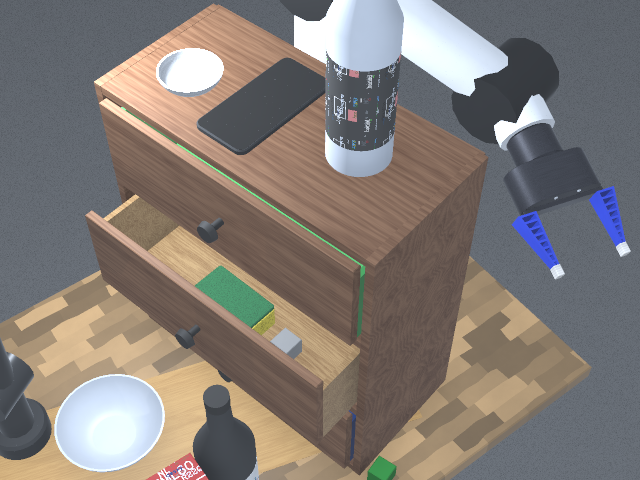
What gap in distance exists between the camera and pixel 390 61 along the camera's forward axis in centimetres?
94.0

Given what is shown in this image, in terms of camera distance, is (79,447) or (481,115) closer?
(481,115)

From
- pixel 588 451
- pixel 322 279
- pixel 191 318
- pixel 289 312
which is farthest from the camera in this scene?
pixel 588 451

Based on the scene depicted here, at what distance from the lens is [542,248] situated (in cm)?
118.6

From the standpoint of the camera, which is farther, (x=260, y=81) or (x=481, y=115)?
(x=481, y=115)

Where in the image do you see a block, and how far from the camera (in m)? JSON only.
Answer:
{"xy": [288, 343], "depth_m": 1.242}

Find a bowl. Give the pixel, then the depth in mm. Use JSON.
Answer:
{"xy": [189, 72], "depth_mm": 1159}

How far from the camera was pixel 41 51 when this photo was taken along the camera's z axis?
2885mm

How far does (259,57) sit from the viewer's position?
1183 millimetres

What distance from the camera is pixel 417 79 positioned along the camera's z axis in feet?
9.207

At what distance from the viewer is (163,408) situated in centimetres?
135.5

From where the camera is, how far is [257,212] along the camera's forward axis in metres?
1.048

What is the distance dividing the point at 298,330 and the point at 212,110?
1.119ft

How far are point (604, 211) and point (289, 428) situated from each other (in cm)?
53.8

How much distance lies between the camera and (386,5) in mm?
901

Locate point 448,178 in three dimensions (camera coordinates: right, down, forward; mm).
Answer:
(141, -68, 1052)

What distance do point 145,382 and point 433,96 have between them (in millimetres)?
1618

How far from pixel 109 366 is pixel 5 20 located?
1884mm

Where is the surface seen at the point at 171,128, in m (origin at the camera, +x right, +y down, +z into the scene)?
(-0.171, -0.129, 1.102)
